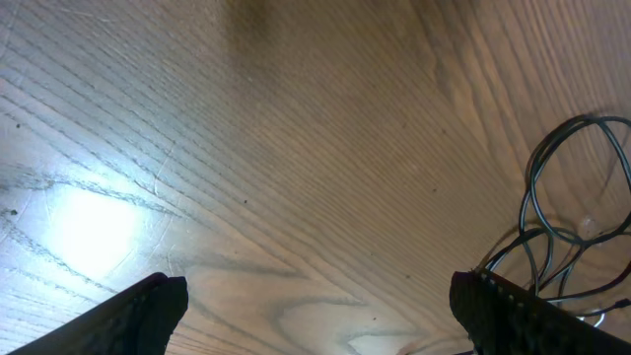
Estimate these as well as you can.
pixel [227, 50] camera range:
178 millimetres
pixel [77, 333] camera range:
60 millimetres
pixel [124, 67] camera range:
166 millimetres
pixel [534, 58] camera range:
249 millimetres
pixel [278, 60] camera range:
189 millimetres
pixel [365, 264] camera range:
286 millimetres
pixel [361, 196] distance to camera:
252 millimetres
